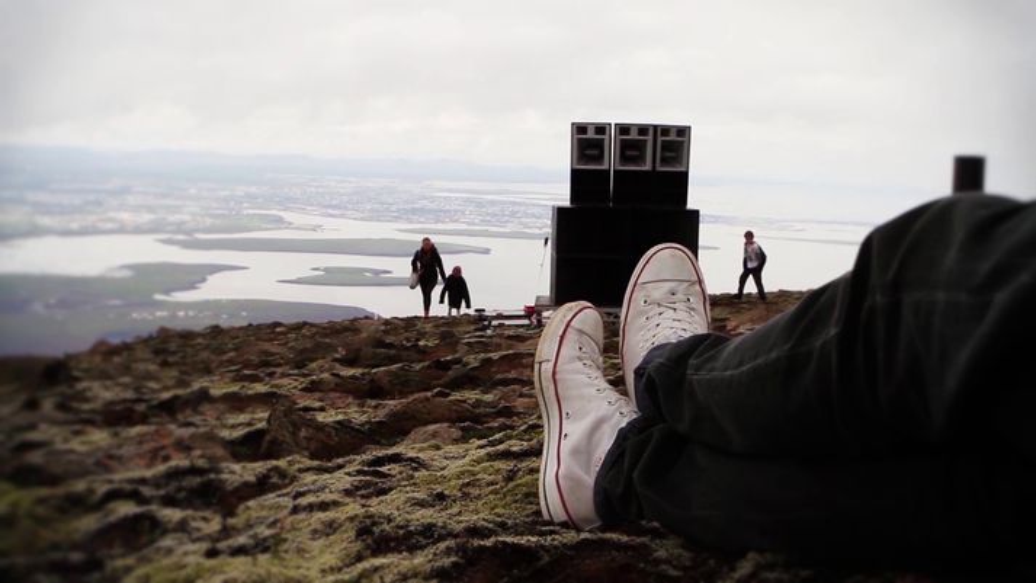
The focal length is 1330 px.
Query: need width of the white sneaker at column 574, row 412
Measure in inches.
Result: Around 4.6 inches across.
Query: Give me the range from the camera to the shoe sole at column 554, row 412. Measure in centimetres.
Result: It's roughly 163.8 centimetres from the lens.
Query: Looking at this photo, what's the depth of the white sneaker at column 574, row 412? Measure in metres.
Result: Depth: 1.613 metres.
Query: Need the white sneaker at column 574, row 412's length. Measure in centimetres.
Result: I make the white sneaker at column 574, row 412 about 27.0 centimetres.
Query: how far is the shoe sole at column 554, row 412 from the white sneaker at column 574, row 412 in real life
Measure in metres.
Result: The distance is about 0.035 metres.
